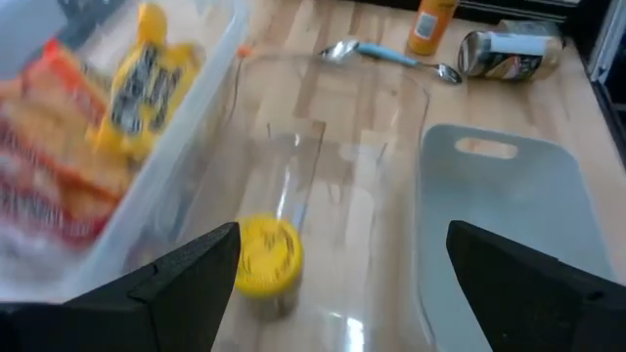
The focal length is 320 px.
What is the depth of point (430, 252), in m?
0.31
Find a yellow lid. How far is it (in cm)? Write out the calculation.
Pixel: (264, 256)
Endpoints: (266, 298), (273, 217)
Size in the image = sqrt((273 - 266)**2 + (298 - 217)**2) = 81 px
True size ~ 4.8 cm
Depth = focal length * true size / size in the image = 320 * 4.8 / 81 = 19.0 cm
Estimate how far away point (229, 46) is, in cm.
22.6
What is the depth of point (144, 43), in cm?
23.4
